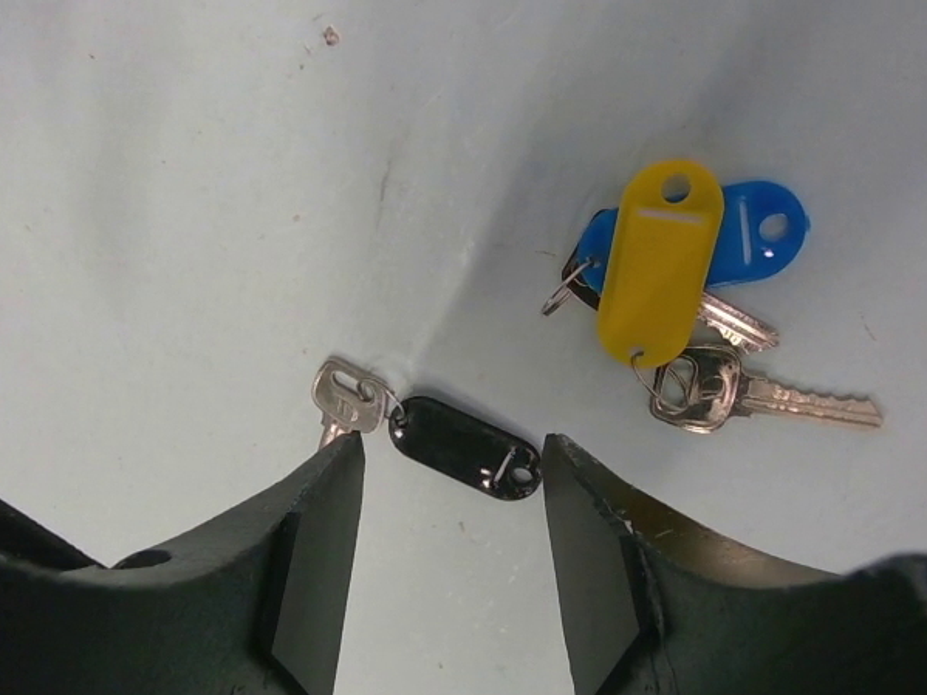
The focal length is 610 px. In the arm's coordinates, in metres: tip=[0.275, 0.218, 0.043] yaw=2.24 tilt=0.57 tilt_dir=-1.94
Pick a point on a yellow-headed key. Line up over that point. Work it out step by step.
Yellow-headed key: pixel (672, 208)
Where the gripper would land: (483, 398)
Error right in the picture ≈ 0.045 m
Error up in the picture ≈ 0.056 m
Picture right, in the arm's axes = (cos(yaw), sin(yaw)) = (cos(2.24), sin(2.24)) = (-0.620, 0.784)
Picture up, in the arm's axes = (-sin(yaw), cos(yaw)) = (-0.784, -0.620)
Move = error right × picture right + error up × picture up = 0.045 × (-0.620, 0.784) + 0.056 × (-0.784, -0.620) = (-0.072, 0.001) m
Goal = tip + move = (0.275, 0.218) + (-0.072, 0.001) = (0.203, 0.219) m
Length of the move = √((-0.072)² + 0.001²) = 0.072 m
Lined up before the move (within 0.02 m)? 0.072 ≥ 0.02, so no
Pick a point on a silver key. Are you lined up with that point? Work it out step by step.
Silver key: pixel (352, 406)
Where the gripper would land: (483, 398)
Error right in the picture ≈ -0.042 m
Error up in the picture ≈ -0.009 m
Picture right, in the arm's axes = (cos(yaw), sin(yaw)) = (cos(2.24), sin(2.24)) = (-0.620, 0.784)
Picture up, in the arm's axes = (-sin(yaw), cos(yaw)) = (-0.784, -0.620)
Move = error right × picture right + error up × picture up = -0.042 × (-0.620, 0.784) + (-0.009) × (-0.784, -0.620) = (0.033, -0.027) m
Goal = tip + move = (0.275, 0.218) + (0.033, -0.027) = (0.308, 0.191) m
Length of the move = √(0.033² + (-0.027)²) = 0.043 m
Lined up (within 0.02 m)? 0.043 ≥ 0.02, so no
